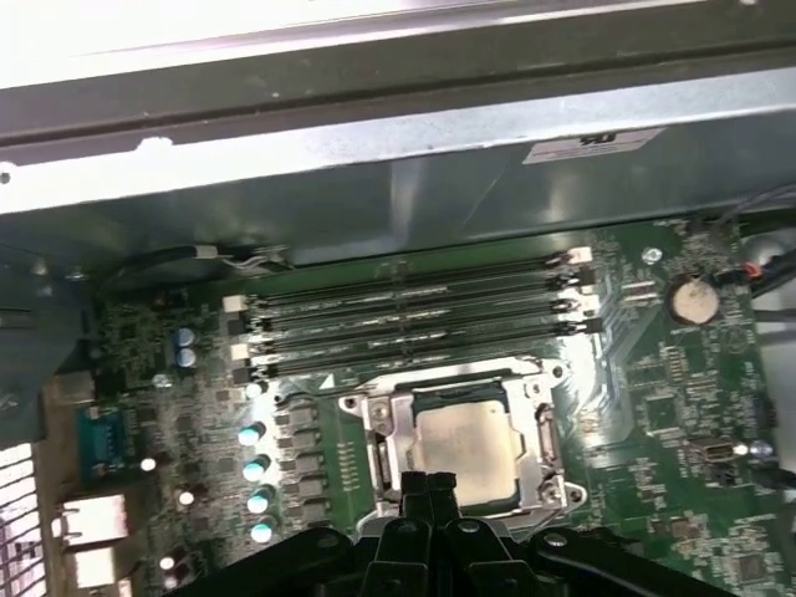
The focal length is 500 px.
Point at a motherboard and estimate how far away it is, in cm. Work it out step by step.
Pixel: (576, 372)
Endpoints: (81, 453), (768, 403)
Size in the image = sqrt((768 - 81)**2 + (453 - 403)**2) = 689 px
Actual size ~ 30.3 cm
Distance from the camera = focal length * actual size / size in the image = 500 * 30.3 / 689 = 22.0 cm
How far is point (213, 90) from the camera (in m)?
0.074
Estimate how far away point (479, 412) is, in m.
0.213
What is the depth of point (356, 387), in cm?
22.0
